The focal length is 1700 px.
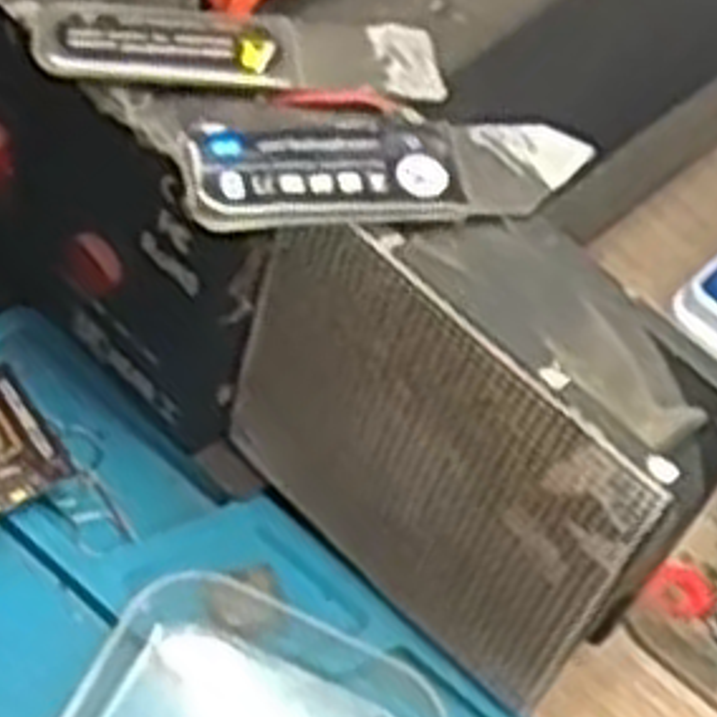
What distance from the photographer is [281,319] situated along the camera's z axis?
0.307m

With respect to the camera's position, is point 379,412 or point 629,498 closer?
point 629,498

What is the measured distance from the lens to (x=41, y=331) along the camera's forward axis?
1.156 feet

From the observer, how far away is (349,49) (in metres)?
0.302

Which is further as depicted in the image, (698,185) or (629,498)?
(698,185)

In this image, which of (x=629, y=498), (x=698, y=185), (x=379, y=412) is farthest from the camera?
(x=698, y=185)

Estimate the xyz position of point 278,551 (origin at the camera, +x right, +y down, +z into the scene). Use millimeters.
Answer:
(-16, 38, 337)

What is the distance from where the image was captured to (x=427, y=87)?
0.980 ft

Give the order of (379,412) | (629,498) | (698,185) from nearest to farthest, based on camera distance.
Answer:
1. (629,498)
2. (379,412)
3. (698,185)

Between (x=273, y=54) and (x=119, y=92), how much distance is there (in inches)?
1.11

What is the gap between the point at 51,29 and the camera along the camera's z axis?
28.7cm

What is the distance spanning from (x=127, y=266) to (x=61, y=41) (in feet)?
0.150

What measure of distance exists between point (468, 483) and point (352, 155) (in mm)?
60

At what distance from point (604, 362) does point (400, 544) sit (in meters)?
0.062

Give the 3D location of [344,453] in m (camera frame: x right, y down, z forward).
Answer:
(-0.003, 0.017, 0.315)

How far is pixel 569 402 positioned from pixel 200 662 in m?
0.094

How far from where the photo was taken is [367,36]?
30.3cm

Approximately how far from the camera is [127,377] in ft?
1.123

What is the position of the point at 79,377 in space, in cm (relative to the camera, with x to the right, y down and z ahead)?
(-5.9, 0.4, 35.4)

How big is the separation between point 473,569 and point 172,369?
0.225ft

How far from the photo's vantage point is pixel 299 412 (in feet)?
1.054

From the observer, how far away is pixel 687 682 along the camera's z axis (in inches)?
13.35
